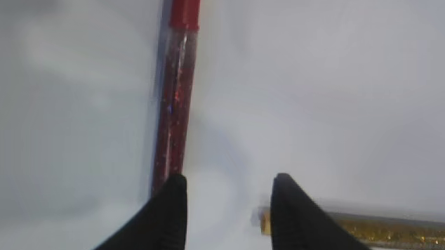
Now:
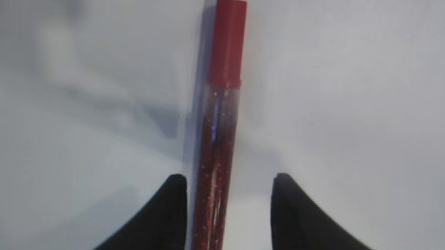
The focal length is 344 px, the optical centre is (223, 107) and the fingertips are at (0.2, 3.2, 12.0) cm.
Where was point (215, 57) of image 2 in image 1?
[177, 2]
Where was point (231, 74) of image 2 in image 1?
[190, 16]
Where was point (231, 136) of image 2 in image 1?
[190, 75]
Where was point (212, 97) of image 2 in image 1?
[173, 39]
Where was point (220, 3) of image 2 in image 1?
out of view
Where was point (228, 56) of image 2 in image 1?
[187, 1]
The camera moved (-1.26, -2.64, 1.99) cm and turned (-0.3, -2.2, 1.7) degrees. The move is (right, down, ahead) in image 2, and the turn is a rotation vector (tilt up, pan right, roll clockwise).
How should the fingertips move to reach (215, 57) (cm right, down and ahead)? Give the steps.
In image 1: (177, 2)
Lens distortion: small
With the camera's turn undone = (177, 2) rotated by (0.3, 2.2, -1.7) degrees = (187, 2)
Disparity in y = 2 − 57 = -55 px
Pixels from centre = 2 − 107 = -105 px
Depth = (focal length × move down − pixels from centre × move ahead) ÷ disparity = (344 × (-2.64) − (-105) × 1.99) ÷ (-55) = (-908.16 − (-208.95)) ÷ (-55) = -699.21 ÷ (-55) = 12.7 cm
Right of the camera = (x − centre x) × depth ÷ focal length = (215 − 223) × 12.7 ÷ 344 = -0.3 cm
Down from the camera = (y − centre y) × depth ÷ focal length = (57 − 107) × 12.7 ÷ 344 = -1.8 cm
Offset = (right, down, depth) − fingertips = (-0.3, -1.8, 12.7) − (0.2, 3.2, 12.0) = (-0.5, -5.0, 0.7) cm
Would closing now pinch that exact spot? no
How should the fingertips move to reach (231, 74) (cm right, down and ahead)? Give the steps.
In image 1: (190, 16)
Lens distortion: small
With the camera's turn undone = (190, 16) rotated by (0.3, 2.2, -1.7) degrees = (201, 15)
Disparity in y = 15 − 74 = -59 px
Pixels from centre = 15 − 107 = -92 px
Depth = (focal length × move down − pixels from centre × move ahead) ÷ disparity = (344 × (-2.64) − (-92) × 1.99) ÷ (-59) = (-908.16 − (-183.08)) ÷ (-59) = -725.08 ÷ (-59) = 12.3 cm
Right of the camera = (x − centre x) × depth ÷ focal length = (231 − 223) × 12.3 ÷ 344 = 0.3 cm
Down from the camera = (y − centre y) × depth ÷ focal length = (74 − 107) × 12.3 ÷ 344 = -1.2 cm
Offset = (right, down, depth) − fingertips = (0.3, -1.2, 12.3) − (0.2, 3.2, 12.0) = (0.1, -4.4, 0.3) cm
Would closing now pinch that exact spot? no
